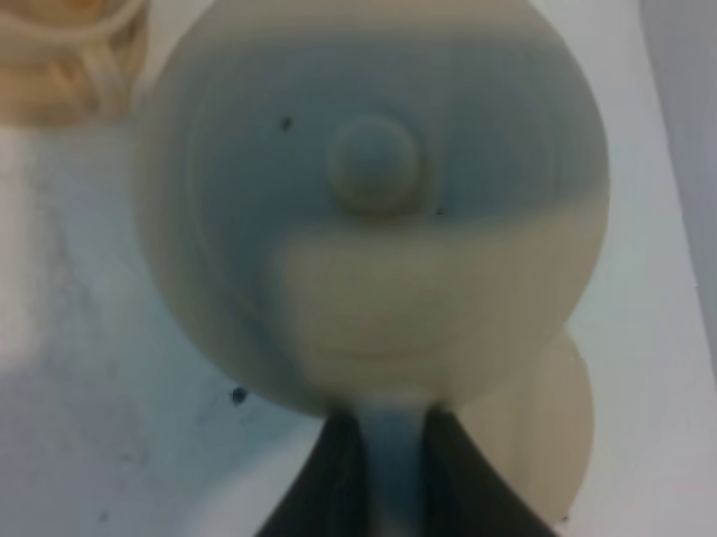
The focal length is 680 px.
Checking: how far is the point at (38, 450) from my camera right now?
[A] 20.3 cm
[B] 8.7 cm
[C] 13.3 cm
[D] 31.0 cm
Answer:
[A]
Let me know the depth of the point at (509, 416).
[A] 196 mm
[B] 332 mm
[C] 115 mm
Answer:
[B]
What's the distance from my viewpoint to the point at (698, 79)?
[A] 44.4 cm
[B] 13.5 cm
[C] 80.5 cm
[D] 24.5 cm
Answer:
[A]
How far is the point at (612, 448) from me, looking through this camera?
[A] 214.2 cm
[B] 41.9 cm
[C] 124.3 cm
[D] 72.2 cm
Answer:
[B]
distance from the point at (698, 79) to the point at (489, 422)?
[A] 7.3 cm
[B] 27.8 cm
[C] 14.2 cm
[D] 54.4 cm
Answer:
[B]
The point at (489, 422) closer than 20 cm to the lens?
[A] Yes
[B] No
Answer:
[B]
